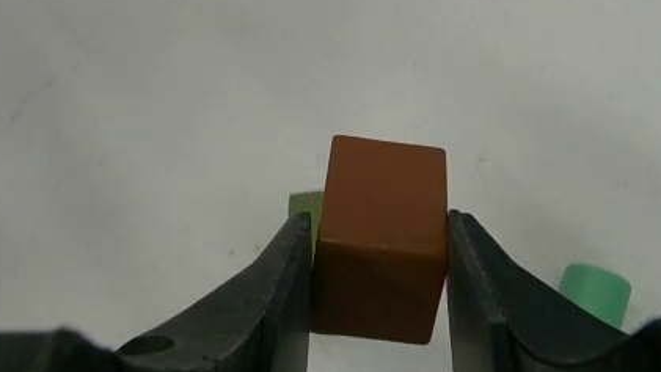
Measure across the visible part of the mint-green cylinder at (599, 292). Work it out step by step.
Physical size ≈ 2.9 cm
Edges: (564, 274), (627, 306)
Size in the image = sqrt((627 - 564)^2 + (306 - 274)^2) = 71 px
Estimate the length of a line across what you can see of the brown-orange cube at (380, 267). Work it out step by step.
Physical size ≈ 4.6 cm
Edges: (371, 338), (396, 144)
Size in the image = sqrt((396 - 371)^2 + (338 - 144)^2) = 196 px
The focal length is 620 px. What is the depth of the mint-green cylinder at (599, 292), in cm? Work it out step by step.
Depth = focal length * physical size / size in the image = 620 * 2.9 / 71 = 25.3 cm
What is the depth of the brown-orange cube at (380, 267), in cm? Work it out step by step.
Depth = focal length * physical size / size in the image = 620 * 4.6 / 196 = 14.6 cm
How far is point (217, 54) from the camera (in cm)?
42.2
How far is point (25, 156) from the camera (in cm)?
41.5
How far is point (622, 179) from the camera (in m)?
0.31
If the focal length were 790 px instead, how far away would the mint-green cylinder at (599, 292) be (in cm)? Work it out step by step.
Depth = focal length * physical size / size in the image = 790 * 2.9 / 71 = 32.3 cm
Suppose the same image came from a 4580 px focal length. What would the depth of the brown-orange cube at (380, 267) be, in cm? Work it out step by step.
Depth = focal length * physical size / size in the image = 4580 * 4.6 / 196 = 107.5 cm
